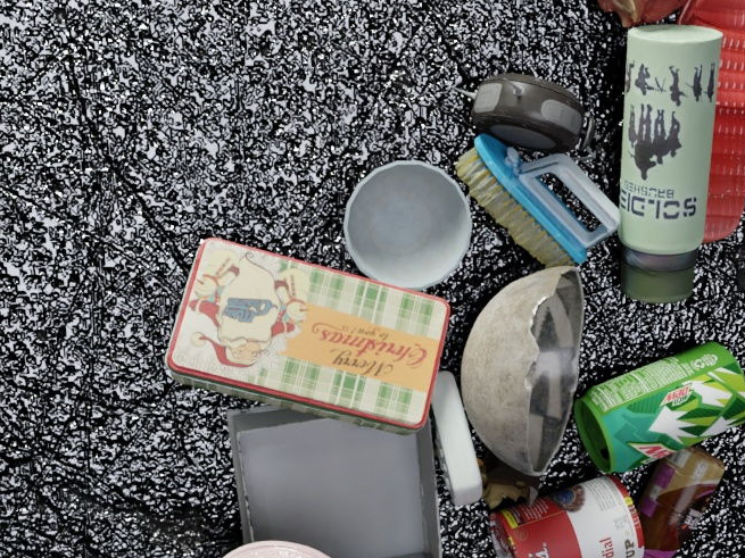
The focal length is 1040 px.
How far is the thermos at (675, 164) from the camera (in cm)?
89.1
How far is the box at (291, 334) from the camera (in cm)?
82.6
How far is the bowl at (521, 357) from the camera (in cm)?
87.7
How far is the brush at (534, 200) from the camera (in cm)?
87.6
